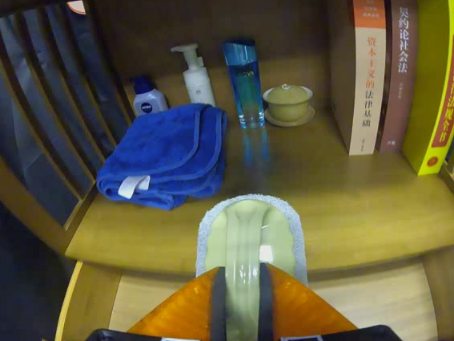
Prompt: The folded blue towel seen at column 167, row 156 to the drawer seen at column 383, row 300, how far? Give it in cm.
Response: around 39.5 cm

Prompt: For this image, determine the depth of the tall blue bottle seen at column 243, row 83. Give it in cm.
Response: around 42.2 cm

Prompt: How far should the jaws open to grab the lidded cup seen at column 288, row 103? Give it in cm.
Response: around 7.5 cm

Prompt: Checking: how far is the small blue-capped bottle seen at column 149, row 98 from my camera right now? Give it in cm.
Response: around 46.8 cm

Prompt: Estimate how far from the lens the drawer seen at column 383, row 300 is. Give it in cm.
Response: around 29.2 cm

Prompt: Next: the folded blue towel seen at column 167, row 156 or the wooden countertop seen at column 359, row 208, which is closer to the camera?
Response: the wooden countertop

